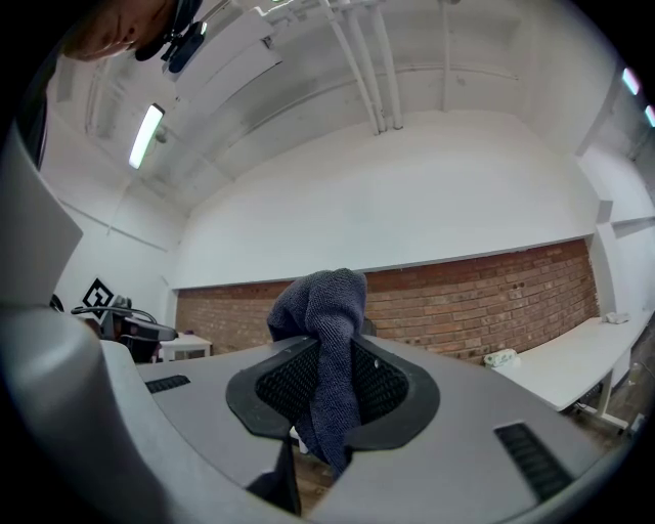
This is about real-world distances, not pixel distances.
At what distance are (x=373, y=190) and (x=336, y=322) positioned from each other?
3.588 feet

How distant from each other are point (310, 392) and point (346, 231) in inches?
37.60

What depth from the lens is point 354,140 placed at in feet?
4.145

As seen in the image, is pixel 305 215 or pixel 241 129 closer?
pixel 305 215

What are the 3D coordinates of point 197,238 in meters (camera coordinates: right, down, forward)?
(-2.192, -0.348, 1.981)

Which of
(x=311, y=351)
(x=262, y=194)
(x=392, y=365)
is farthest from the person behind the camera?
(x=262, y=194)

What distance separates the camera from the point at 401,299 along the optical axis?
90.0cm

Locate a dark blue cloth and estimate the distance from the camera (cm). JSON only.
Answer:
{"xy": [329, 306], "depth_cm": 10.0}

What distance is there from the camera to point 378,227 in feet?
3.023

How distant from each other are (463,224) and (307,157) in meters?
1.524

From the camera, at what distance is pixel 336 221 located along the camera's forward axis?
1.046 m

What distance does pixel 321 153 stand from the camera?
1369 millimetres

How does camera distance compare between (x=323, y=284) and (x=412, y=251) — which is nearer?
(x=323, y=284)

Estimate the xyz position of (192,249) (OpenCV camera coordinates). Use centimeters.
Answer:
(-225.8, -18.4, 196.1)

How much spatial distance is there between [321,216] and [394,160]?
72.5cm

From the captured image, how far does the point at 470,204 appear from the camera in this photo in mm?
737

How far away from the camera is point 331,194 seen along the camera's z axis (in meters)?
1.140

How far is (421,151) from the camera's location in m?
0.969
